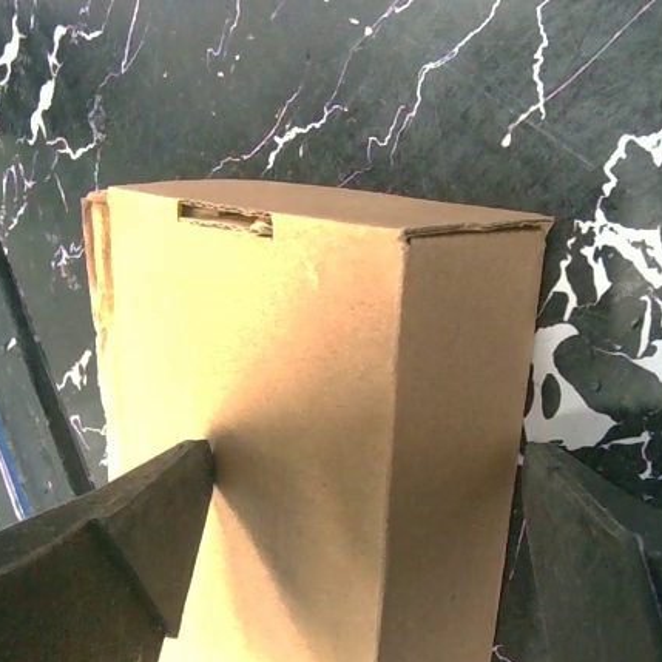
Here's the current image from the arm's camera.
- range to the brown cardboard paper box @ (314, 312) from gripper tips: 4.5 centimeters
